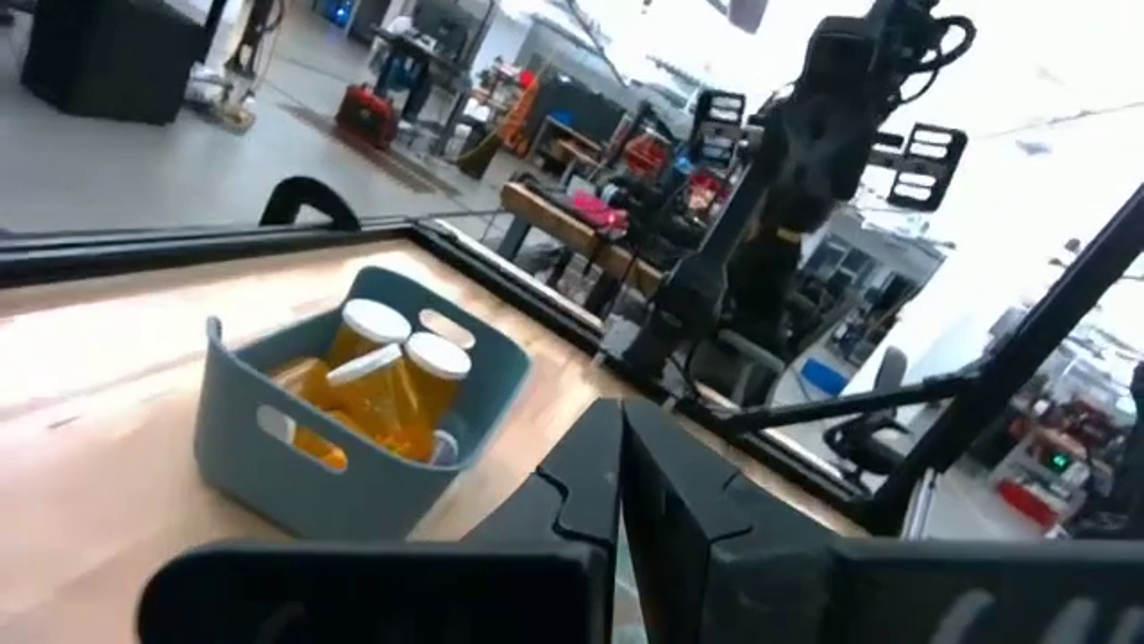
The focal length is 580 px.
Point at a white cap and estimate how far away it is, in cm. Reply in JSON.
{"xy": [435, 355], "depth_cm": 38.0}
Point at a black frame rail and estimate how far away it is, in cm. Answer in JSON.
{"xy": [68, 256], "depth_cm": 37.1}
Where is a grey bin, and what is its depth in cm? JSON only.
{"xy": [363, 501], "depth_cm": 27.8}
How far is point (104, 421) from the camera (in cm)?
29.1
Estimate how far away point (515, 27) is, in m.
4.964
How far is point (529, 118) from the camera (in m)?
5.026
